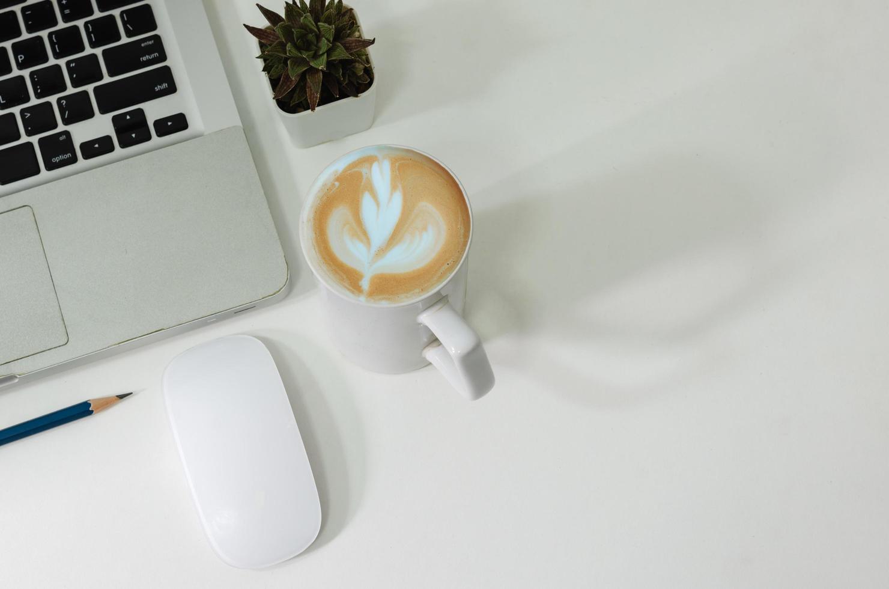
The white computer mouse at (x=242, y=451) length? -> close to 4.2 in
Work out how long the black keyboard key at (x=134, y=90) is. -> 1.5 in or so.
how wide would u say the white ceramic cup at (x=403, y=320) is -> roughly 2.8 in
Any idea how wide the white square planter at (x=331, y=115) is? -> About 1.9 in.
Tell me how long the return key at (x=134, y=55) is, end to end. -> I'd put the return key at (x=134, y=55) at 1.2 in.
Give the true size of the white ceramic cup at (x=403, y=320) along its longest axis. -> 4.4 in or so.
